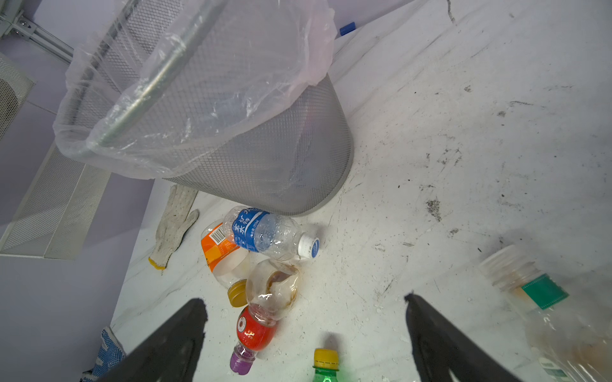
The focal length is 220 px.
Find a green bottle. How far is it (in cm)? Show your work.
Location: (326, 357)
Edge pixels: (314, 365), (338, 366)
Size in the image = √((338 - 314)² + (366 - 365)²) = 24 px
Actual size ≈ 2.9 cm
Depth = focal length × actual size / size in the image = 220 × 2.9 / 24 = 26.6 cm
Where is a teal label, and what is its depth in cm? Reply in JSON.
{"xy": [545, 292], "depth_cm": 18.0}
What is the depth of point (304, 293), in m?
0.32
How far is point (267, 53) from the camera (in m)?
0.14
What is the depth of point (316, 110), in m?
0.24
